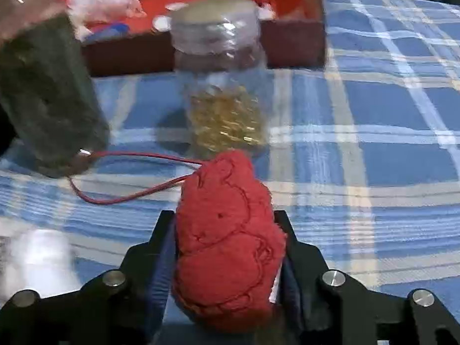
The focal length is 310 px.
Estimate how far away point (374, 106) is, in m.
0.181
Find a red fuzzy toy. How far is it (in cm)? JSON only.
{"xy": [230, 240], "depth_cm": 9.1}
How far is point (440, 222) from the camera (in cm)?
11.3
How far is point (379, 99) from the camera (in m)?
0.186
